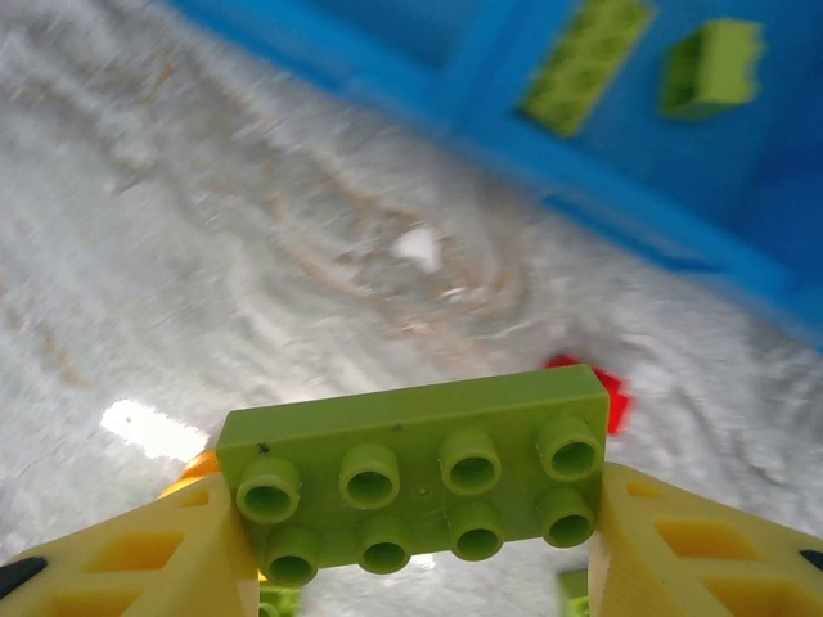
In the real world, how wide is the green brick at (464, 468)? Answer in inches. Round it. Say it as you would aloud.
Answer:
one inch
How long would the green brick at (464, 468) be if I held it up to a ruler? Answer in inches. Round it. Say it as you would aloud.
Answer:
two inches
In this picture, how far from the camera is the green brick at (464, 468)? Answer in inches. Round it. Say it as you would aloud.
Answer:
three inches
